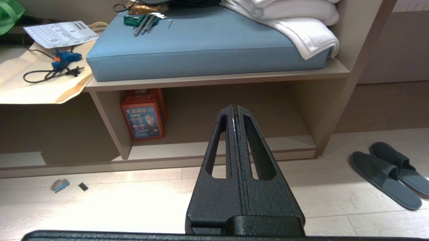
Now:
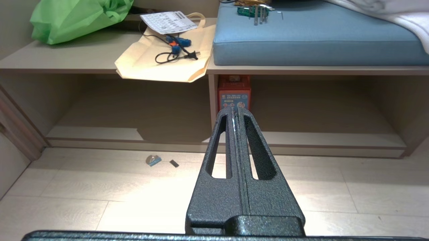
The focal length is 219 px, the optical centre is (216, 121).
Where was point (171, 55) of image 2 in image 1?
[51, 73]
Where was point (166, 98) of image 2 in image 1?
[82, 114]
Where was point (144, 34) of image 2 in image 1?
[29, 49]
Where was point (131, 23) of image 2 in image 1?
[17, 36]
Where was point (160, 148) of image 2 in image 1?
[68, 171]
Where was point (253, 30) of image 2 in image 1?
[130, 42]
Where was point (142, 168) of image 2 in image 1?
[45, 196]
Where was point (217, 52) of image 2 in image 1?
[92, 68]
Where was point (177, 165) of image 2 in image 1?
[86, 188]
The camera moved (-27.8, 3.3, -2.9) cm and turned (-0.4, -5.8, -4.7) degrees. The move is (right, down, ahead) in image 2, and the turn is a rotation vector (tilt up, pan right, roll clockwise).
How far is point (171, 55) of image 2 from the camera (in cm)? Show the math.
In image 1: (51, 73)
Lens distortion: small
Without the rotation = (51, 73) rotated by (0.4, 5.8, 4.7) degrees = (87, 63)
Disparity in x = 87 - 171 = -84 px
Pixels from centre = 87 - 216 = -129 px
Depth = (focal length × move right - pixels from centre × move ahead) / disparity = (219 × (-27.8) - (-129) × (-2.9)) / (-84) = (-6088.2 - 374.1) / (-84) = -6462.3 / (-84) = 76.9 cm
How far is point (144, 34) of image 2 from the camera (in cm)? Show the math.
In image 1: (29, 49)
Lens distortion: small
Without the rotation = (29, 49) rotated by (0.4, 5.8, 4.7) degrees = (70, 40)
Disparity in x = 70 - 144 = -74 px
Pixels from centre = 70 - 216 = -146 px
Depth = (focal length × move right - pixels from centre × move ahead) / disparity = (219 × (-27.8) - (-146) × (-2.9)) / (-74) = (-6088.2 - 423.4) / (-74) = -6511.6 / (-74) = 88.0 cm
